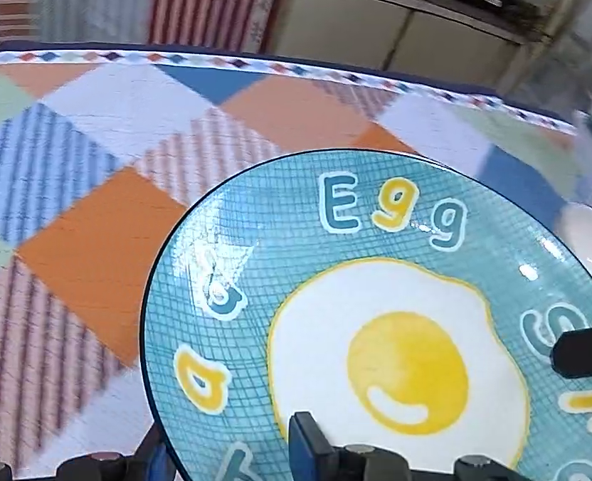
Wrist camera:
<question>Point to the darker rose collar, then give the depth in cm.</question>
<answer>The camera can't see the darker rose collar from here.</answer>
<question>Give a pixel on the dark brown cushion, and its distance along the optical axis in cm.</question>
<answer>I'd need a view that shows the dark brown cushion, and this one doesn't.</answer>
<question>So how far away from us is the patchwork checked cloth near column 95, row 151 in this picture, in cm?</question>
<answer>Maybe 41.9 centimetres.</answer>
<question>How far is pixel column 270, row 23 from where the picture was taken, in cm?</question>
<answer>Somewhere near 126.3 centimetres.</answer>
<question>does pixel column 35, row 11 exceed 50 centimetres in distance from the camera</question>
<answer>yes</answer>
